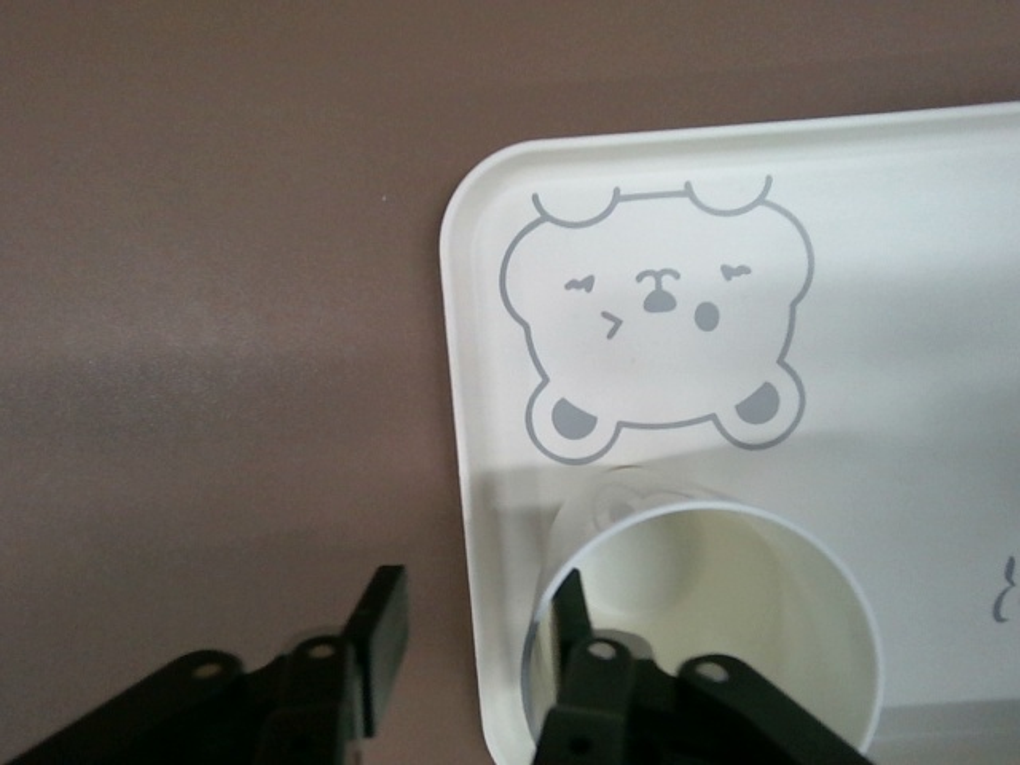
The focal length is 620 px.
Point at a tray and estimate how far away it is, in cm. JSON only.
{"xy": [762, 311], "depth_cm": 20.5}
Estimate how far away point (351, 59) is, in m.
0.20
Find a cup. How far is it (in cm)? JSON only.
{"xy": [689, 569], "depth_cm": 21.0}
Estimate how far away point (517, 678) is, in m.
0.21
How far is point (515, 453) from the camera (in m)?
0.21
